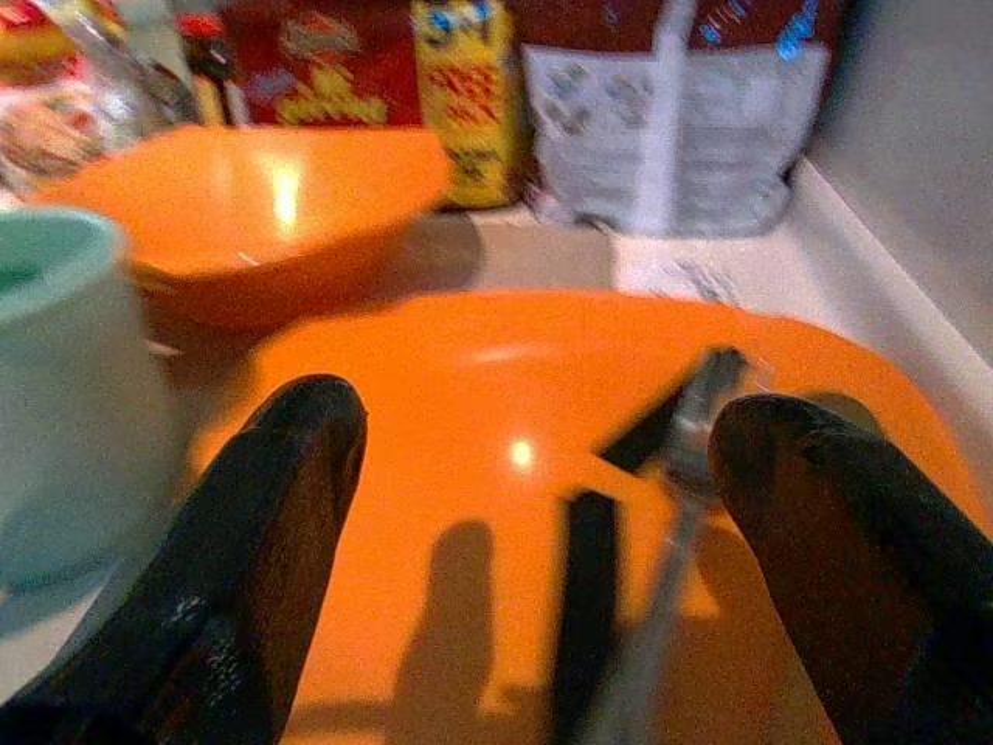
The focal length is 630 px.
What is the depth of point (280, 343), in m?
0.228
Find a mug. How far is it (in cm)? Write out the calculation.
Position in the image: (87, 426)
Endpoints: (89, 214), (89, 567)
Size in the image = 567 - 214 = 353 px
True size ≈ 9.6 cm
Distance from the camera = focal length · true size / size in the image = 630 · 9.6 / 353 = 17.1 cm
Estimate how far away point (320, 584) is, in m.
0.081
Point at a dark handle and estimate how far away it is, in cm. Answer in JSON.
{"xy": [194, 660], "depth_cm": 5.3}
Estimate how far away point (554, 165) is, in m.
0.346
